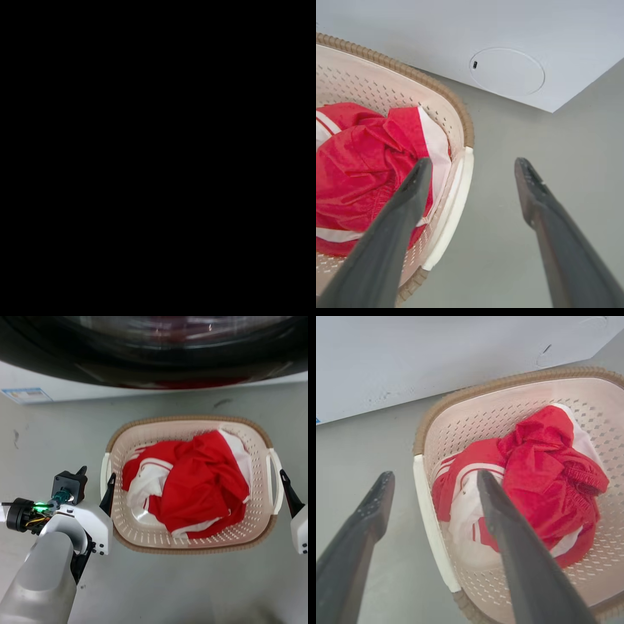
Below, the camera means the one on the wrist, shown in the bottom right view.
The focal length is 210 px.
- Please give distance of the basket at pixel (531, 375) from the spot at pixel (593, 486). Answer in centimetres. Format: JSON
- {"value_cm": 19.4}
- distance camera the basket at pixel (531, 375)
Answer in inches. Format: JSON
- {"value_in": 9.9}
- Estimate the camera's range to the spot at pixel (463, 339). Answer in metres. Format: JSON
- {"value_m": 0.272}
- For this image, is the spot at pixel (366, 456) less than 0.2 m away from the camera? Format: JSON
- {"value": false}
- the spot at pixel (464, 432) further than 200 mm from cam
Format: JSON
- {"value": true}
